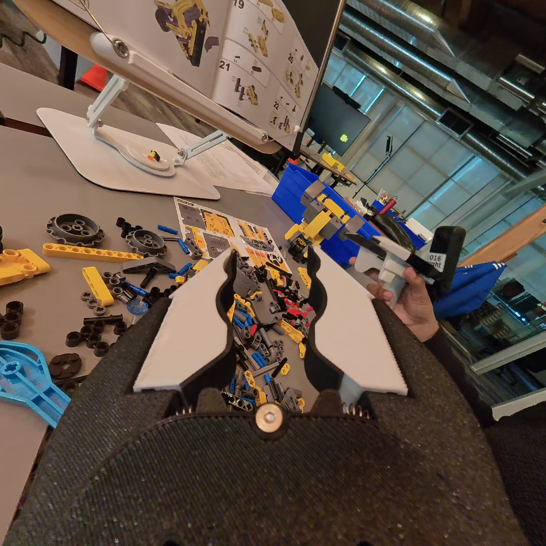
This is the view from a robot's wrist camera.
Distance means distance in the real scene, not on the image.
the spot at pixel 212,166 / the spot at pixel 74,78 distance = 160.9 centimeters
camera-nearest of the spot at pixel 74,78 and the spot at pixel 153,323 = the spot at pixel 153,323
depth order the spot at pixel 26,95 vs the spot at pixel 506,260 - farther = the spot at pixel 506,260
